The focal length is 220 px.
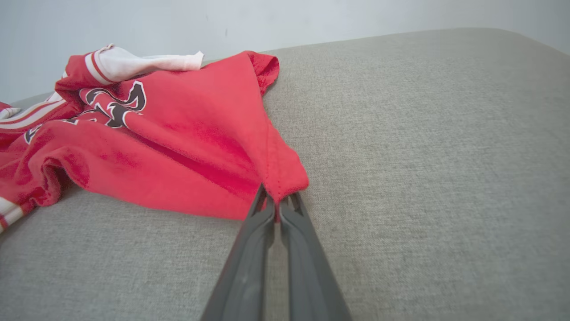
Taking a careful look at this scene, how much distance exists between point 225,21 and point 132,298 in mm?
551

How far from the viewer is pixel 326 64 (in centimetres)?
25.4

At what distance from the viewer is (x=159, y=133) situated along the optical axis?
171mm

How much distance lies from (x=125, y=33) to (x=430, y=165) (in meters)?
0.677

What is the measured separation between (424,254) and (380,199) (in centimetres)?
3.6

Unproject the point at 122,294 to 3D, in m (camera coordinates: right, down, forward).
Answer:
(-0.091, 0.065, 0.116)

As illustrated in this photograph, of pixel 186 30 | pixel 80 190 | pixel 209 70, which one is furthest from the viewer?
pixel 186 30

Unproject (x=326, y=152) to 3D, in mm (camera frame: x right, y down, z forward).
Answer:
(29, -18, 156)

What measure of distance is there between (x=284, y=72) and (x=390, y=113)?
5.36 inches

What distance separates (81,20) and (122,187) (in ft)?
2.007

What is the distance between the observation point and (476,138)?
146 mm

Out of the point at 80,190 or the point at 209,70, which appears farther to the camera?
the point at 209,70

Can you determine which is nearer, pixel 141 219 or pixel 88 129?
pixel 141 219

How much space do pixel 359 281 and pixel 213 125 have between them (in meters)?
0.143

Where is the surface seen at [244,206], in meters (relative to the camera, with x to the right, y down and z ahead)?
(-0.026, 0.018, 0.133)

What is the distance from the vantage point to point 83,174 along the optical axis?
0.520 ft

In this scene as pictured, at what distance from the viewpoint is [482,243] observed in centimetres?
10.6

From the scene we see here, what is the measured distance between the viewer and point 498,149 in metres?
0.139

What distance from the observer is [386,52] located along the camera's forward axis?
0.256 metres

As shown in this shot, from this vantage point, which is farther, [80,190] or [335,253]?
[80,190]

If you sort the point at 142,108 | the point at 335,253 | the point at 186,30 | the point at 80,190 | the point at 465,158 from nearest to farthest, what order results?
the point at 335,253 < the point at 465,158 < the point at 80,190 < the point at 142,108 < the point at 186,30

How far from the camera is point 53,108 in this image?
0.730ft

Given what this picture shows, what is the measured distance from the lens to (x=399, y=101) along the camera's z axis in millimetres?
183
